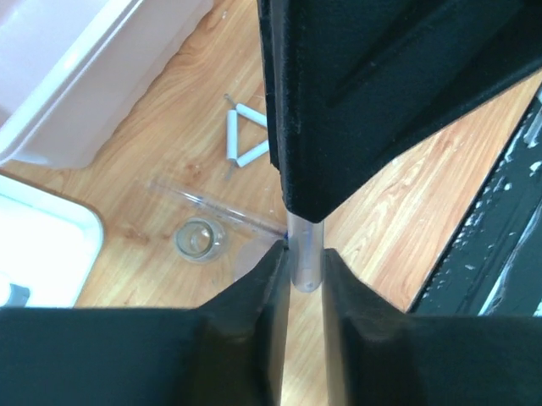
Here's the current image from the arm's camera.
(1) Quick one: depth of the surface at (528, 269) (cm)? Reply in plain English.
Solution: 38.0cm from the camera.
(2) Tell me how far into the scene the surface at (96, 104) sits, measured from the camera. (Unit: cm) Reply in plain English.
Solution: It's roughly 32.6cm from the lens.
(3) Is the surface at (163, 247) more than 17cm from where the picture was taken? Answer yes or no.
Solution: yes
